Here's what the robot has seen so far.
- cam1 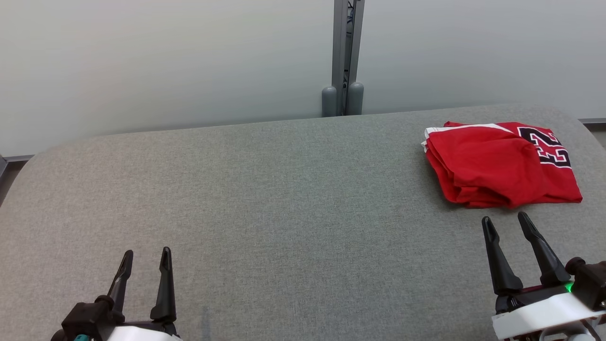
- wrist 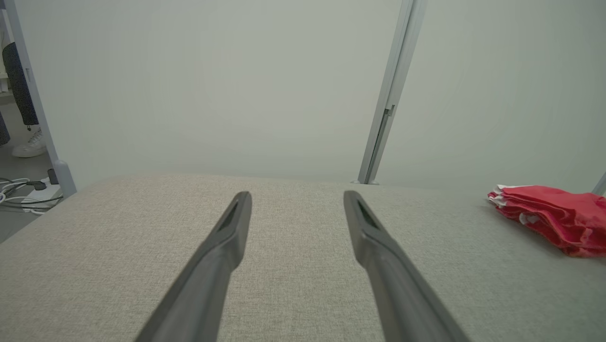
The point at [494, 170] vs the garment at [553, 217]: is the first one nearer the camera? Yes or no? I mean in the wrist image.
no
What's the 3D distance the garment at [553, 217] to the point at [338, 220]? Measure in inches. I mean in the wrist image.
roughly 12.7in
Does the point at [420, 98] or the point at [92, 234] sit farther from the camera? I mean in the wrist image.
the point at [420, 98]
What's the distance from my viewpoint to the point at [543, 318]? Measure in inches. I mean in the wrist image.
roughly 9.0in
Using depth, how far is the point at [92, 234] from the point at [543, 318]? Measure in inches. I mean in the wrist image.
roughly 20.5in
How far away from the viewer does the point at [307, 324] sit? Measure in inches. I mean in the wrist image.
roughly 8.0in
